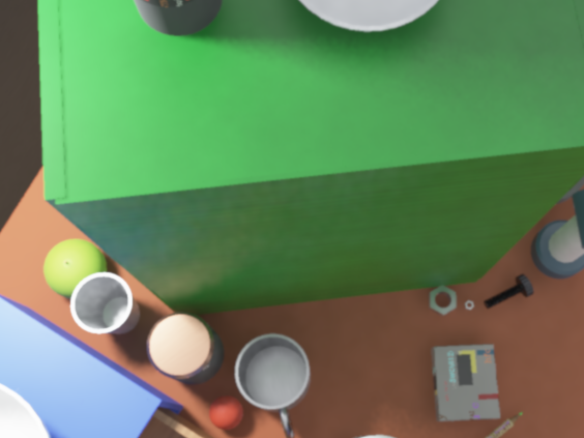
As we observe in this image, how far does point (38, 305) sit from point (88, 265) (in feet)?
0.342

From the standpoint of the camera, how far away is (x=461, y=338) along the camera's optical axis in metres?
1.022

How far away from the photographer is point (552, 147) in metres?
0.544

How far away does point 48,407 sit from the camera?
873 mm

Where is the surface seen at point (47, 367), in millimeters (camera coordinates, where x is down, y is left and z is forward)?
(155, 256, 883)

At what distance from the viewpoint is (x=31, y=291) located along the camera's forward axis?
105.6 centimetres

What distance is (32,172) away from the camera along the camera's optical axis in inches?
70.03

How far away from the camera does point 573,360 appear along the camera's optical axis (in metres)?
1.010

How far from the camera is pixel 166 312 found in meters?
1.043

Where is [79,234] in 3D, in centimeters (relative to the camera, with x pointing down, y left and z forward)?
(2.0, 27.1, 107.2)

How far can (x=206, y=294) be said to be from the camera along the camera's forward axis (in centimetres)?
91.4

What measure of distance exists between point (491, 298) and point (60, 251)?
52.6 cm

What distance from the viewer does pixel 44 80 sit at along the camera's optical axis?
1.862ft

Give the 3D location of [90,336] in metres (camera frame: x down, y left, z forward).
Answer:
(0.144, 0.248, 1.039)
